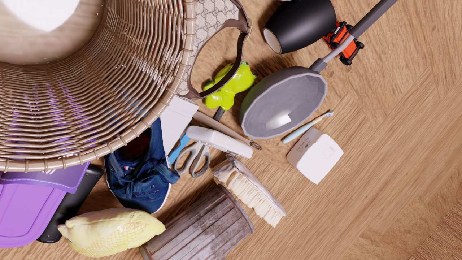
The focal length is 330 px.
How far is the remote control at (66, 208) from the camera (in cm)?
51.8
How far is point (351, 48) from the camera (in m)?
0.641
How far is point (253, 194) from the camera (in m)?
0.694
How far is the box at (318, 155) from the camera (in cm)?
82.1
